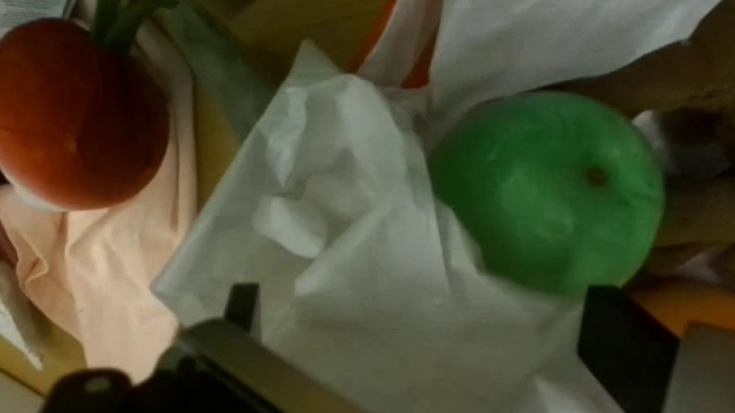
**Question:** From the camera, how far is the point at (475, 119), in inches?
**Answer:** ~7.6 in

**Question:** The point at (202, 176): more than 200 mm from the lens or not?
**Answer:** Yes

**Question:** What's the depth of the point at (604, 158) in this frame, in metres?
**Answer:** ~0.180 m

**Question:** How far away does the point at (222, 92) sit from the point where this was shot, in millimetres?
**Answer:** ~256 mm

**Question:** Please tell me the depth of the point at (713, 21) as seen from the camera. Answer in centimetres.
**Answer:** ~21.3 cm

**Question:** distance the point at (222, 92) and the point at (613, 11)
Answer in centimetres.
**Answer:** ~15.1 cm

